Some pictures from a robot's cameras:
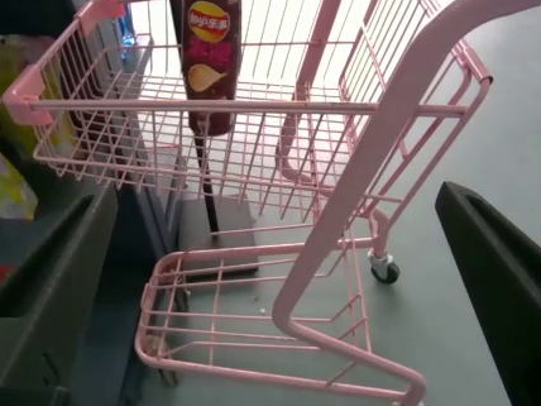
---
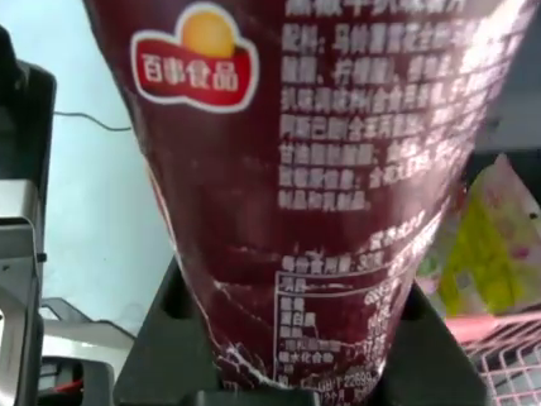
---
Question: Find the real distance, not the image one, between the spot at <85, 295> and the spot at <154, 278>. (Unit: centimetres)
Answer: 18.4

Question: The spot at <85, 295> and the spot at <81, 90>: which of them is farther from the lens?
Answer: spot at <81, 90>

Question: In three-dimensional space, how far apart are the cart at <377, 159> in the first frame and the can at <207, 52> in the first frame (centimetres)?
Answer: 26.2

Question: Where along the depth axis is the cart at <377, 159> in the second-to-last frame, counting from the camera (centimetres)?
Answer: 37.4

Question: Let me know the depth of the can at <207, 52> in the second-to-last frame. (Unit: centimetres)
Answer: 50.8

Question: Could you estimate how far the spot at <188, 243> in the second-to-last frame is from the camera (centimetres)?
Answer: 125.7

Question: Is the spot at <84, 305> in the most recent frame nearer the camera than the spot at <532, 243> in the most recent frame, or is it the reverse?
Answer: spot at <532, 243> in the most recent frame

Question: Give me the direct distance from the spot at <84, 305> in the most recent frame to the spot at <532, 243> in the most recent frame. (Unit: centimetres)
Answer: 98.5

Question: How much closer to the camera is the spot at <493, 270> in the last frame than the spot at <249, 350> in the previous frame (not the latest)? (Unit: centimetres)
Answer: 52.3

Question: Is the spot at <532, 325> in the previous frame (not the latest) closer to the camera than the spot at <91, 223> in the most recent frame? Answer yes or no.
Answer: Yes

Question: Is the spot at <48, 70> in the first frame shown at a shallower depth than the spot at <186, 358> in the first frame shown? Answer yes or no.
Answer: Yes

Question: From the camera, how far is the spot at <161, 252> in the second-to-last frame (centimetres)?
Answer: 102.8

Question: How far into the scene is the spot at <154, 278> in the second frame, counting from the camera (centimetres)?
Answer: 109.3

